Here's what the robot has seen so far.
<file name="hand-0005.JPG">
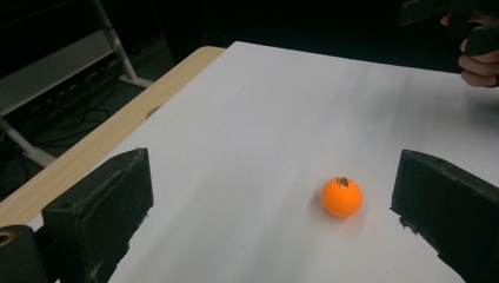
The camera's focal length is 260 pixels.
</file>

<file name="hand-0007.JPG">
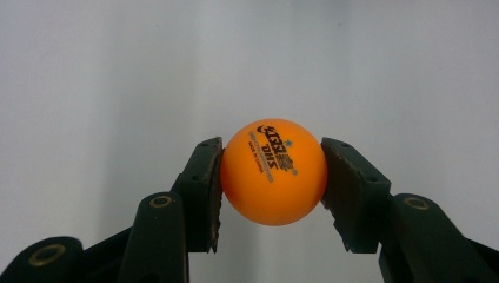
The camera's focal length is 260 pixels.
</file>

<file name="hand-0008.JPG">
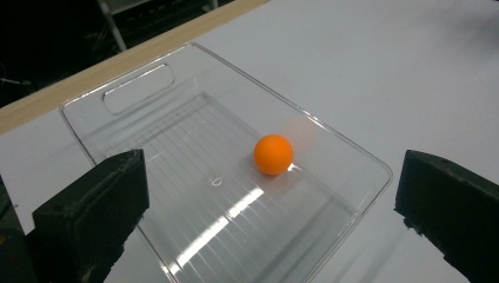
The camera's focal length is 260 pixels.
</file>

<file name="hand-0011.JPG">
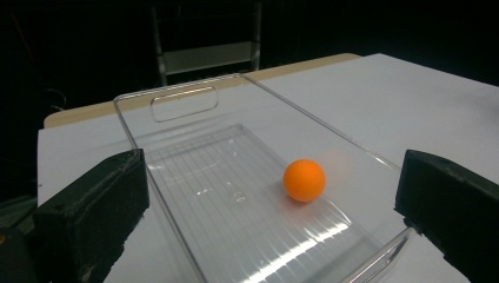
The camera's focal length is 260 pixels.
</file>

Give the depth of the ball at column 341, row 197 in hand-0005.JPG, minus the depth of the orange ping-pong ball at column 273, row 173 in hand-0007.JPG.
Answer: 0.177 m
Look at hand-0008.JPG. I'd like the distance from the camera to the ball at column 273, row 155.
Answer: 0.246 m
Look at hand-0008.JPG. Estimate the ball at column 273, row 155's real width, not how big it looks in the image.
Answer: 0.039 m
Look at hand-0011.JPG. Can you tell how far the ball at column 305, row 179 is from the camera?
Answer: 0.236 m
